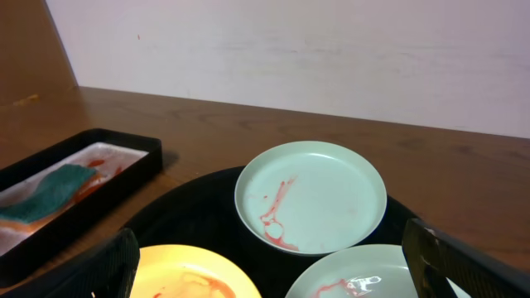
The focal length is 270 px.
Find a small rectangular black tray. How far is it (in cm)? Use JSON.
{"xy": [21, 261], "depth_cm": 27.0}
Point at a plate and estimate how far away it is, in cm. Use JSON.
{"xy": [311, 193], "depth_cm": 34.8}
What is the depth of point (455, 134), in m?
0.52
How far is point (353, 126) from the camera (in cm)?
56.6
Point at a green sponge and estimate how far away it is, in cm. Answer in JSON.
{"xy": [58, 187], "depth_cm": 36.3}
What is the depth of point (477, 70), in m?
0.48
